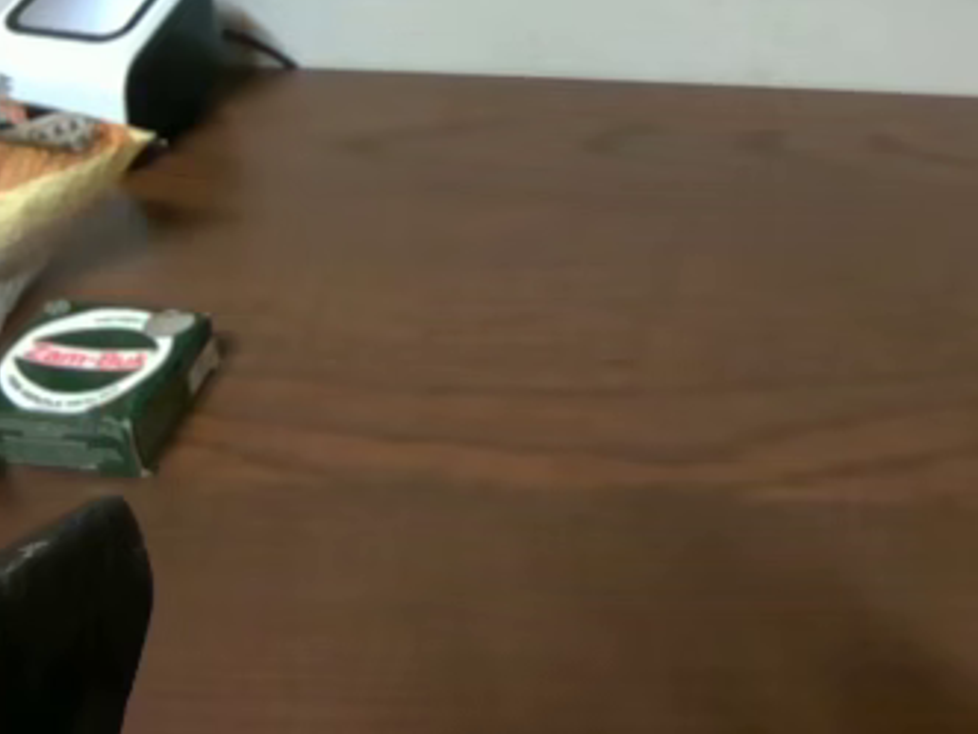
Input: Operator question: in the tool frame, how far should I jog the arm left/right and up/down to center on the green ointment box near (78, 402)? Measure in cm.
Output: left: 18 / down: 11
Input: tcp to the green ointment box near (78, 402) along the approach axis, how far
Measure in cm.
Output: 19
